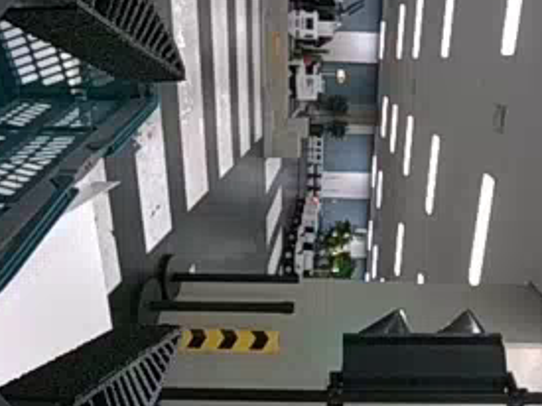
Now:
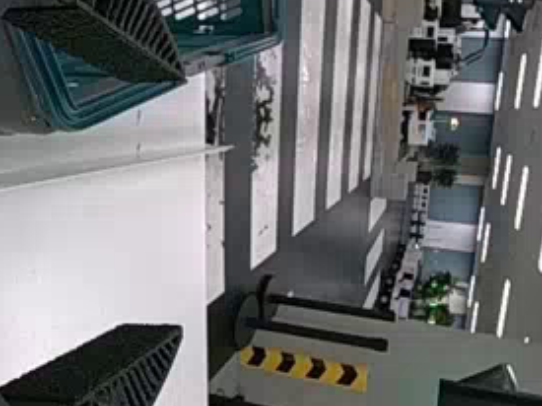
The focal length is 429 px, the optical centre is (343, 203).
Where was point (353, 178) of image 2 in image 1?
[245, 141]
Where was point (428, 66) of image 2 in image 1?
[311, 18]
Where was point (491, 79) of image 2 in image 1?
[374, 28]
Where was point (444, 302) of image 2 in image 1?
[345, 249]
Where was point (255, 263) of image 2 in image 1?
[150, 245]
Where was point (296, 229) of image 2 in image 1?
[190, 203]
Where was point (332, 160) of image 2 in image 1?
[220, 127]
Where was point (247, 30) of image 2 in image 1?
[121, 95]
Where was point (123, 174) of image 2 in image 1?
hidden
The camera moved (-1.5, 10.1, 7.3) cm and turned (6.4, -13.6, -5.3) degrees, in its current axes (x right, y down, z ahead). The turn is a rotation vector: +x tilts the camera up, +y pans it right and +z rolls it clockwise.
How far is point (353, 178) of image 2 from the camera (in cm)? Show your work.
Same point in image 1: (245, 141)
Lens distortion: small
Corrected for the turn = (245, 141) rotated by (-6.4, 13.6, 5.3) degrees = (353, 187)
Parallax in y = 187 - 178 = 9 px, too small to triangulate
Estimated depth ≈ 539.6 cm
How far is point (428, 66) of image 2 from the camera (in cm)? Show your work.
Same point in image 1: (311, 18)
Lens distortion: small
Corrected for the turn = (311, 18) rotated by (-6.4, 13.6, 5.3) degrees = (427, 73)
Parallax in y = 73 - 66 = 7 px, too small to triangulate
Estimated depth ≈ 863.2 cm
